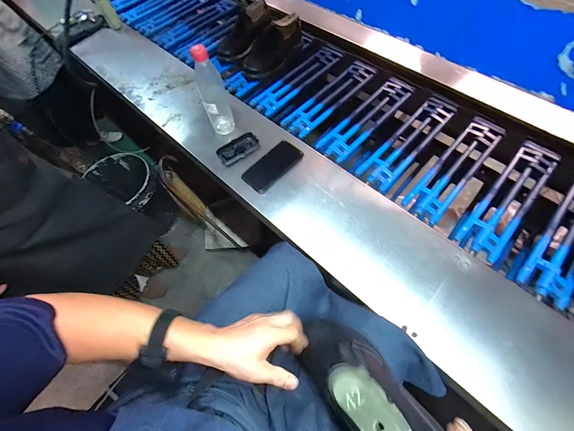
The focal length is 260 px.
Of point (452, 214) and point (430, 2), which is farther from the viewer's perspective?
point (452, 214)

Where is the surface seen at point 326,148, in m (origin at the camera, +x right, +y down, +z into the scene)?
(0.115, -0.192, 0.738)

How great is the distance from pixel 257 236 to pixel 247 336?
87.7 centimetres

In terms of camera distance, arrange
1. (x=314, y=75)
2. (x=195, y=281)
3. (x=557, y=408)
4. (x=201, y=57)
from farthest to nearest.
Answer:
(x=195, y=281) > (x=314, y=75) > (x=201, y=57) > (x=557, y=408)

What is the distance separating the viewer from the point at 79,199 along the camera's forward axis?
72.1 cm

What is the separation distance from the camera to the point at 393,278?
1.734ft

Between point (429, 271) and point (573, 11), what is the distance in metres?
0.428

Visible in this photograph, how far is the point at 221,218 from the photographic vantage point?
139.6 cm

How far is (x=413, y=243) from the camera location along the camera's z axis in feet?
1.832

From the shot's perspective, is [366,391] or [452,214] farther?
[452,214]

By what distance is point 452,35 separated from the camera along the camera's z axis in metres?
0.292

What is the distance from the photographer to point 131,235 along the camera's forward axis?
0.878 m

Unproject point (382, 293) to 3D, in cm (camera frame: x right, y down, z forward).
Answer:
(19.2, 15.6, 51.6)

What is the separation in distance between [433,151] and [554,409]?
724 mm

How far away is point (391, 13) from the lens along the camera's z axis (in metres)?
0.322

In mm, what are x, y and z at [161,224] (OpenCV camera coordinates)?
(-481, 36, 982)

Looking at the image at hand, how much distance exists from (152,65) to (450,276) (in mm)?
1334

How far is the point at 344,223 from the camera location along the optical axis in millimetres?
588

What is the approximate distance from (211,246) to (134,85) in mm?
771

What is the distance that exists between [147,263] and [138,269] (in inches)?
2.06

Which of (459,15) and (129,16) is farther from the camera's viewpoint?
(129,16)

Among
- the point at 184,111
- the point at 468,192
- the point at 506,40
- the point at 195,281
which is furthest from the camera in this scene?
the point at 195,281

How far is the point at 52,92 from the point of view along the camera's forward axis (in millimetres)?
1351
